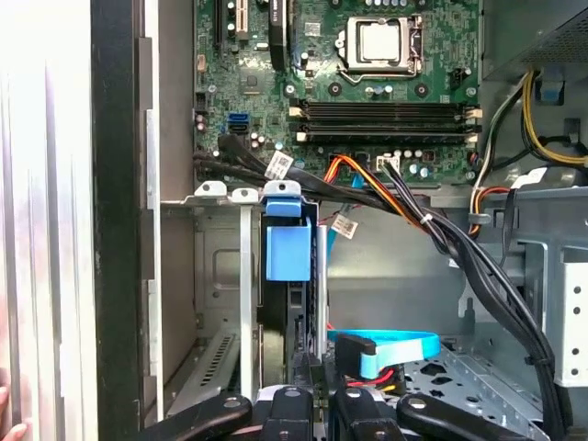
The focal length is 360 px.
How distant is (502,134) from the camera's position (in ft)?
1.05

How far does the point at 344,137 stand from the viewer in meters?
0.29

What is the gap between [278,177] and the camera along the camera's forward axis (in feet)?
0.81

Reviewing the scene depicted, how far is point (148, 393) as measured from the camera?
164 mm

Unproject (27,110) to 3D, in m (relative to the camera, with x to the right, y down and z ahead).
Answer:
(-0.241, -0.103, 0.324)

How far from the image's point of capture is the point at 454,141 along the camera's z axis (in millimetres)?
307

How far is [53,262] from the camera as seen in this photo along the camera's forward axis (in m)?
0.33

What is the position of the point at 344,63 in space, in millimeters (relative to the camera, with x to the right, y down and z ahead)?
(43, -137, 309)

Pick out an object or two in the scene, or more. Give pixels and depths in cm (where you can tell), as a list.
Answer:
- flat blue cable (395, 347)
- disk (288, 253): 17.5 cm

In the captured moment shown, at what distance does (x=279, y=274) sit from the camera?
175mm

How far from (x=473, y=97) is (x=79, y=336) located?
0.41m

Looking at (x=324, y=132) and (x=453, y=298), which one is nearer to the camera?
(x=324, y=132)

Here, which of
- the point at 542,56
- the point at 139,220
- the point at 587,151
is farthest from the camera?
the point at 587,151

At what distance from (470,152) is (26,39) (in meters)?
0.41

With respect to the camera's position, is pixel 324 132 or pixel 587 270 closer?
pixel 587 270

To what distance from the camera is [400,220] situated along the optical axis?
13.12 inches

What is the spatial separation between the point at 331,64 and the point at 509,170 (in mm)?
185

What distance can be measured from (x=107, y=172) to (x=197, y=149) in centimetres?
15.2
